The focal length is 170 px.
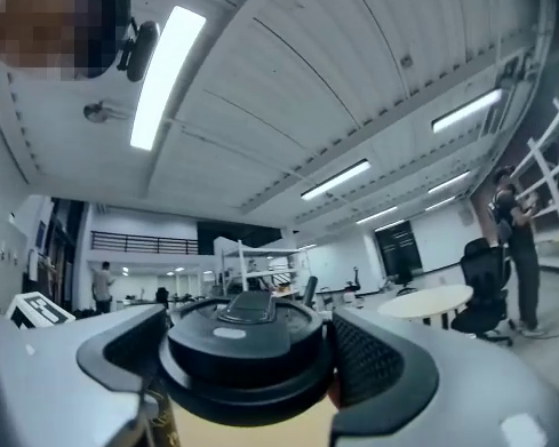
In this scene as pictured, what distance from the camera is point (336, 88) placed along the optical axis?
144.9 centimetres

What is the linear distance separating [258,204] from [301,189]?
2.792ft

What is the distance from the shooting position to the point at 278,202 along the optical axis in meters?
3.659

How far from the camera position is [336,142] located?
88.15 inches

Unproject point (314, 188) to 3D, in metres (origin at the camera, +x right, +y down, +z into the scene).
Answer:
(0.551, -0.542, 2.655)

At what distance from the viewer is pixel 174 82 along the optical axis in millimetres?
770

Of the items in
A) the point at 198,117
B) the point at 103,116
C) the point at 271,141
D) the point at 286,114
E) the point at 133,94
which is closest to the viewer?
the point at 103,116

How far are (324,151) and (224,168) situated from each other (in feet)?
4.661

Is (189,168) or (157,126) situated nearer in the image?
(157,126)

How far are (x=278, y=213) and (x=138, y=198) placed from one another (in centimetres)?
300.0

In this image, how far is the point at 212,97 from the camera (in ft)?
4.121

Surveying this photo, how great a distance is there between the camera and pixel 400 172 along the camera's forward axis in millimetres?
3234

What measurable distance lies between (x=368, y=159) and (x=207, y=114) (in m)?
2.576

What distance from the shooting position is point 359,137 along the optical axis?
80.07 inches

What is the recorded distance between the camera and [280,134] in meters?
1.916

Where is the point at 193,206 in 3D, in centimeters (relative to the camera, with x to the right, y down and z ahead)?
(-148.5, -30.9, 275.9)

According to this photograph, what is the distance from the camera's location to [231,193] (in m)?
2.959

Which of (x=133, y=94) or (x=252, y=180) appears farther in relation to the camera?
(x=252, y=180)

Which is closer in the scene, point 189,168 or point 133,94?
point 133,94

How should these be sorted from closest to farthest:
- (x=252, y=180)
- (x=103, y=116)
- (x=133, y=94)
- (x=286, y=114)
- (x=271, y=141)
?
(x=103, y=116) → (x=133, y=94) → (x=286, y=114) → (x=271, y=141) → (x=252, y=180)

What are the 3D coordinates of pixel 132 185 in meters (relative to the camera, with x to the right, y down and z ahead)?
(-2.162, -0.587, 1.969)

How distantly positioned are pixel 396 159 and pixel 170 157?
143.84 inches

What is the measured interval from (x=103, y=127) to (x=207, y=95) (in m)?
1.111
